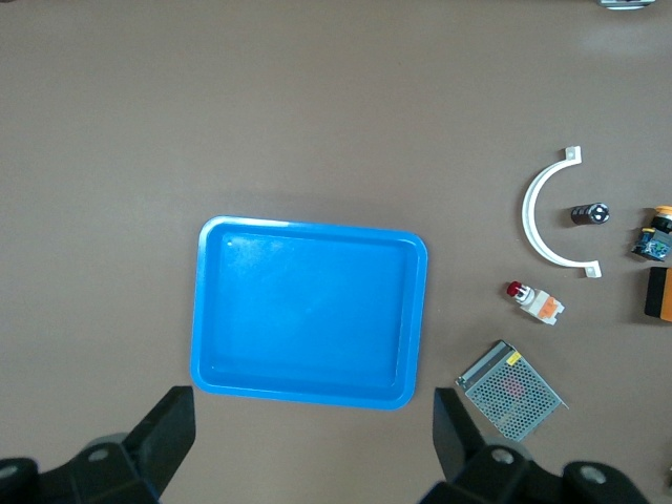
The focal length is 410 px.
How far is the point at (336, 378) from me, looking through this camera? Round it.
25 inches.
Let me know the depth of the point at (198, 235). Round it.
24 inches.
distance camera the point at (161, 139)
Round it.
24 inches.
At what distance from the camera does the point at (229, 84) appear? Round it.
24 inches.
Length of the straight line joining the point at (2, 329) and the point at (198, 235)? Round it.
13 inches.
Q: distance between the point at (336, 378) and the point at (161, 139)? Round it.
18 inches.
